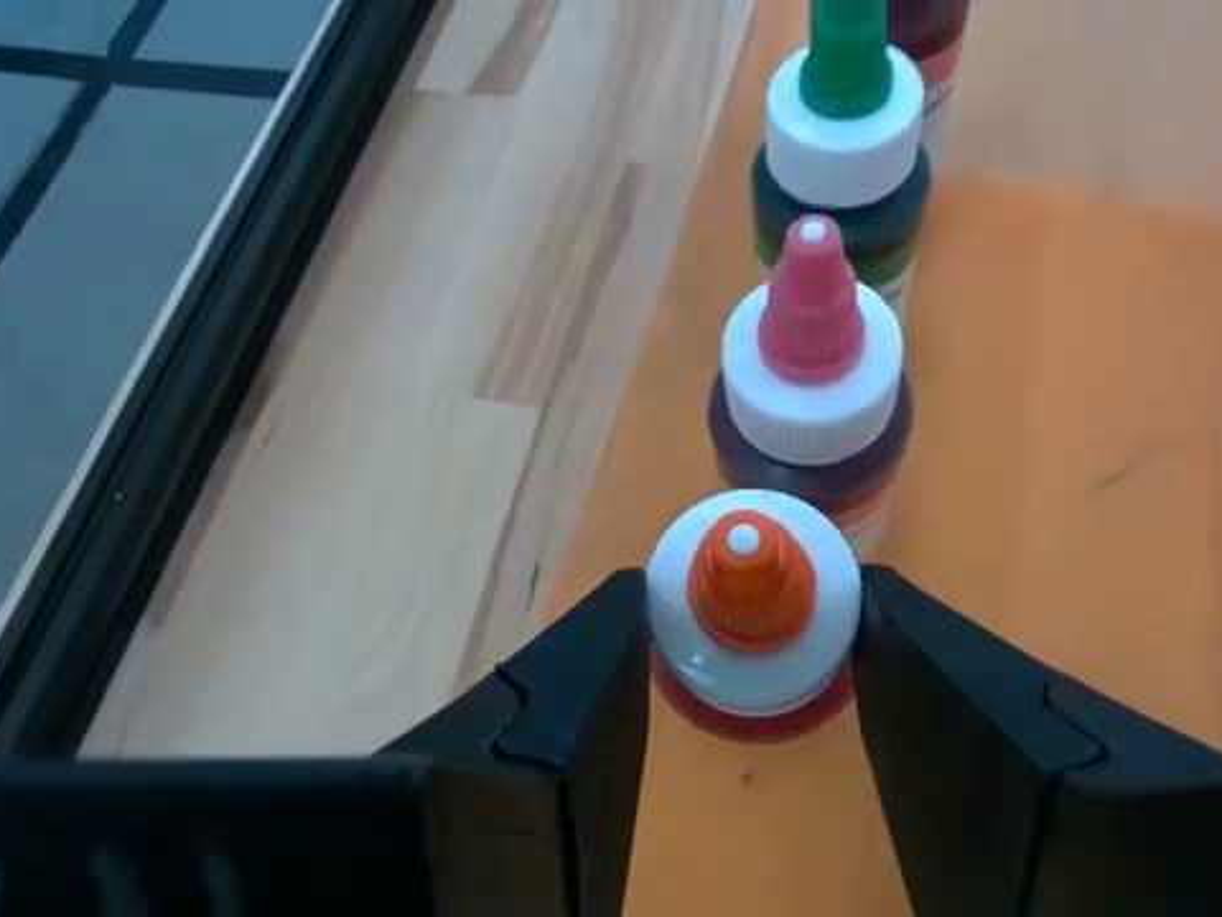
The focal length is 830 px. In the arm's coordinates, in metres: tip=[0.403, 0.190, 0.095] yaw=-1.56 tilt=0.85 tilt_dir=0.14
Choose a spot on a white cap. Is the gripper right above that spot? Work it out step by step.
White cap: at (739, 668)
Going straight down, the gripper lands at: (758, 610)
Gap right in the image ≈ -0.002 m
Gap up in the image ≈ -0.010 m
Image right, in the arm's axes = (cos(yaw), sin(yaw)) = (cos(-1.56), sin(-1.56)) = (0.011, -1.000)
Image up, in the arm's axes = (-sin(yaw), cos(yaw)) = (1.000, 0.011)
Move = gap right * image right + gap up * image up = -0.002 * (0.011, -1.000) + (-0.010) * (1.000, 0.011) = (-0.010, 0.002) m
Target = tip + move = (0.403, 0.190) + (-0.010, 0.002) = (0.393, 0.192) m
Length of the move = sqrt((-0.010)^2 + 0.002^2) = 0.010 m
Lined up (within 0.02 m)? 0.010 < 0.02, so yes
